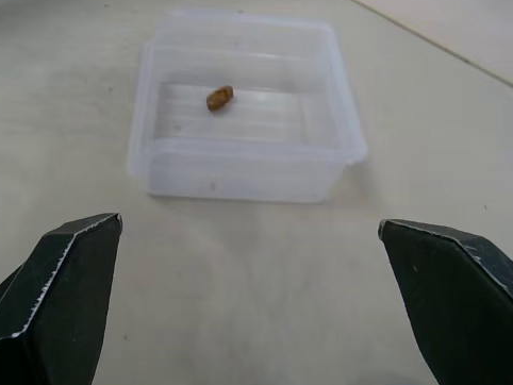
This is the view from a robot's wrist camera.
Could you estimate how much farther the spot at pixel (105, 118) is from the camera than the spot at pixel (34, 300)?
[A] 6.7 inches
[B] 3.1 inches
[C] 2.1 inches
[D] 4.6 inches
A
Report the depth value at the pellet at (219, 97).
[A] 9.6 inches
[B] 17.6 inches
A
Which is more close to camera, the spot at pixel (185, 69) or the spot at pixel (51, 137)?
[A] the spot at pixel (51, 137)
[B] the spot at pixel (185, 69)
A
